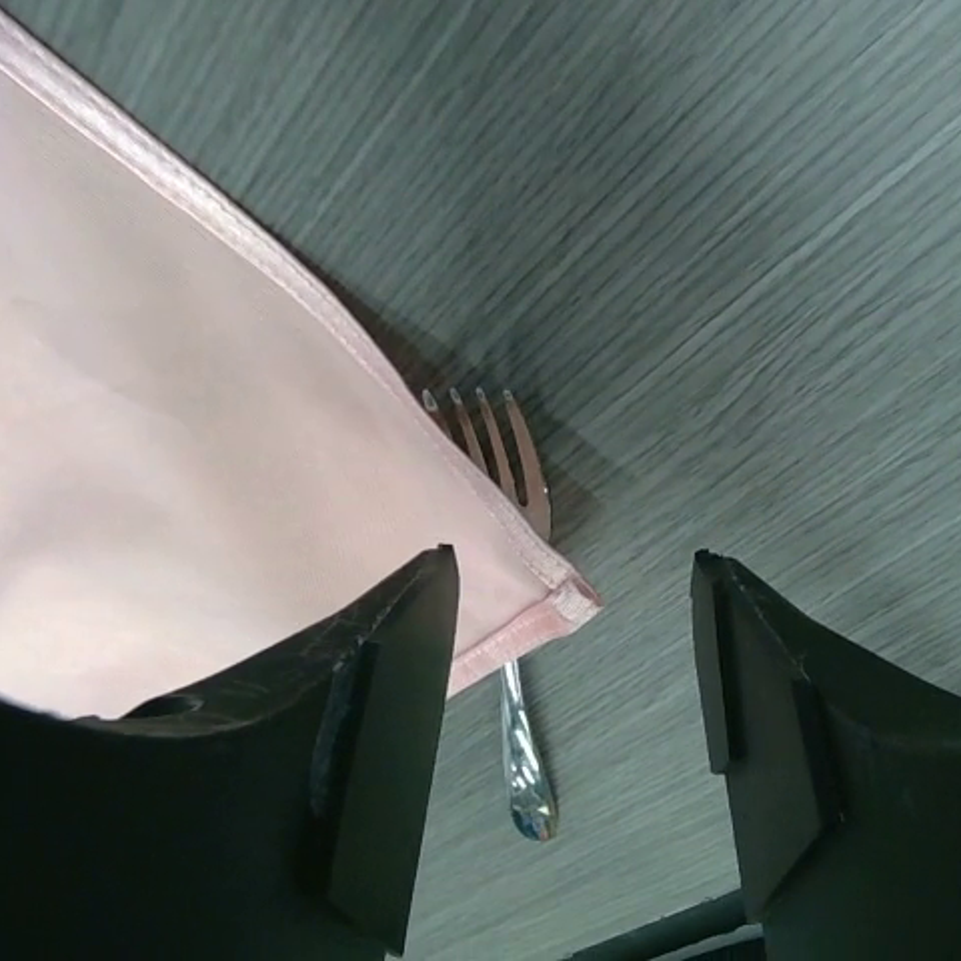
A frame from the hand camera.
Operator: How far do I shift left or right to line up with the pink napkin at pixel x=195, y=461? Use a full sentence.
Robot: Lining my fingers up with the pink napkin at pixel x=195, y=461 takes a sideways move of 92 millimeters left.
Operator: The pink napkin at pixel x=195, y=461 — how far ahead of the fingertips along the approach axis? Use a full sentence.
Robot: The approach depth from the fingertips to the pink napkin at pixel x=195, y=461 is about 40 millimeters.
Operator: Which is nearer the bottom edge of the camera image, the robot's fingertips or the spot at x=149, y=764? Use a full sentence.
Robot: The spot at x=149, y=764 is nearer the bottom of the camera image than the robot's fingertips.
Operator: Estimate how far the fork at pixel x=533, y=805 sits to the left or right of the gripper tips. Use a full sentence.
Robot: The lateral offset of the fork at pixel x=533, y=805 from the gripper fingertips is 15 millimeters left.
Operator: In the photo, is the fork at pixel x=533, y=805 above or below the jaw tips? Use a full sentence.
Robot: In the photo, the fork at pixel x=533, y=805 is below the jaw tips.
